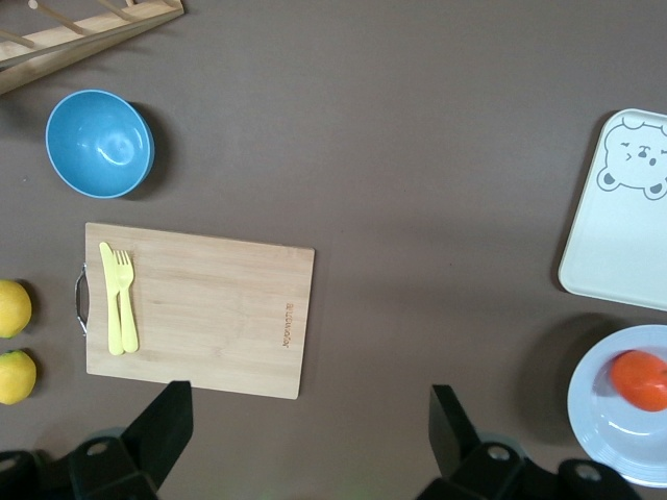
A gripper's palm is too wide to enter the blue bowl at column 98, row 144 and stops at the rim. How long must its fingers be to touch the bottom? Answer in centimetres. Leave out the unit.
3.9
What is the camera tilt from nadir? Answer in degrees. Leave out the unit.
11
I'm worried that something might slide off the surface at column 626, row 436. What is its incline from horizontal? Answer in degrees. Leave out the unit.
12
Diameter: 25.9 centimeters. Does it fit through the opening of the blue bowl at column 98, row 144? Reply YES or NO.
NO
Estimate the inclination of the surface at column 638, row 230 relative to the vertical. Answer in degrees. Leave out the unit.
90
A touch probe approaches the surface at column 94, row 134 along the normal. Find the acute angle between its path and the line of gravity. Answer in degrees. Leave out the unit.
25
